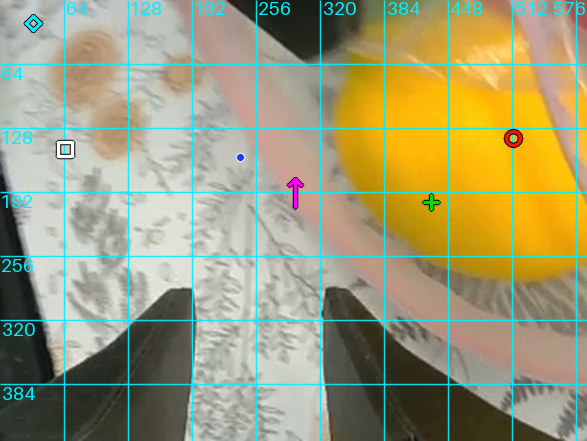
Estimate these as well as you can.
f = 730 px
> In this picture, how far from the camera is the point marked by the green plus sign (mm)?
196 mm
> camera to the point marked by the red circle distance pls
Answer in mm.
184 mm
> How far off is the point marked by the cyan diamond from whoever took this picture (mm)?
360 mm
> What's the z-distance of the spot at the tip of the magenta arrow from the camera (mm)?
283 mm
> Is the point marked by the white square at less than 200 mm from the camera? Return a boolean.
false
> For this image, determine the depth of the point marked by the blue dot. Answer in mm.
300 mm
